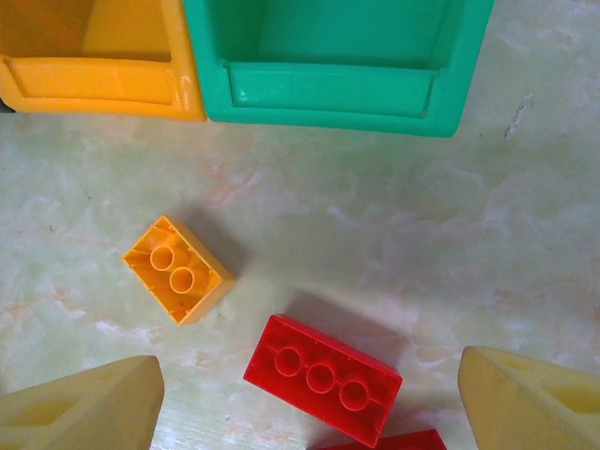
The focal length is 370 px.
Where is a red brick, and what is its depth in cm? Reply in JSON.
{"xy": [322, 375], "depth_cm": 16.7}
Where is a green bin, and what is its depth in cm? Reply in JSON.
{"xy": [337, 85], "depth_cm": 16.3}
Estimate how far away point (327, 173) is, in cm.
20.0
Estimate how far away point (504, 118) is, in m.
0.190
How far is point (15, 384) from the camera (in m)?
0.208
